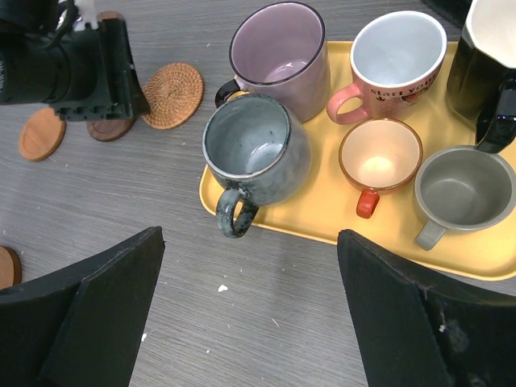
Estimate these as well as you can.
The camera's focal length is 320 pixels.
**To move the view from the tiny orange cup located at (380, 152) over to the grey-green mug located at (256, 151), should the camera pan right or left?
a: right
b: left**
b

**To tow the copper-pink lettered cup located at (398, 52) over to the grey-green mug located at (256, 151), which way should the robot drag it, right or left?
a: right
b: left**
b

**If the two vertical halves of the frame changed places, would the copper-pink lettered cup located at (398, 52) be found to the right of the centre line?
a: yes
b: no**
b

